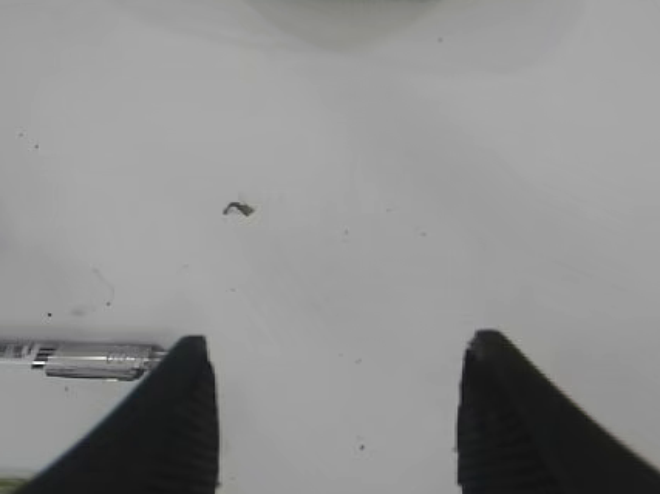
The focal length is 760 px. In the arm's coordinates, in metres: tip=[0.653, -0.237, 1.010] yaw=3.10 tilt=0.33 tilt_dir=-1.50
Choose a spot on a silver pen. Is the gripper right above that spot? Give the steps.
Silver pen: at (53, 357)
Where the gripper would land: (343, 205)
Error right in the image ≈ -0.127 m
Error up in the image ≈ -0.066 m
Image right, in the arm's axes = (cos(yaw), sin(yaw)) = (cos(3.10), sin(3.10)) = (-0.999, 0.042)
Image up, in the arm's axes = (-sin(yaw), cos(yaw)) = (-0.042, -0.999)
Move = error right × image right + error up × image up = -0.127 × (-0.999, 0.042) + (-0.066) × (-0.042, -0.999) = (0.130, 0.061) m
Target = tip + move = (0.653, -0.237) + (0.130, 0.061) = (0.783, -0.176) m
Distance to move = √(0.130² + 0.061²) = 0.144 m
Lined up (within 0.02 m)? 0.144 ≥ 0.02, so no
